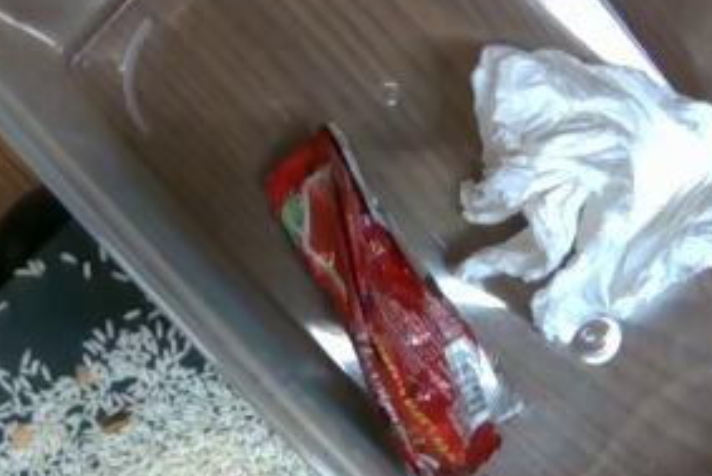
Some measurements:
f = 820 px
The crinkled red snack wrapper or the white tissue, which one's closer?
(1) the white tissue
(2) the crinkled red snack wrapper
(1)

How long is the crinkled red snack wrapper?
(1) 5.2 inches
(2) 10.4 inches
(1)

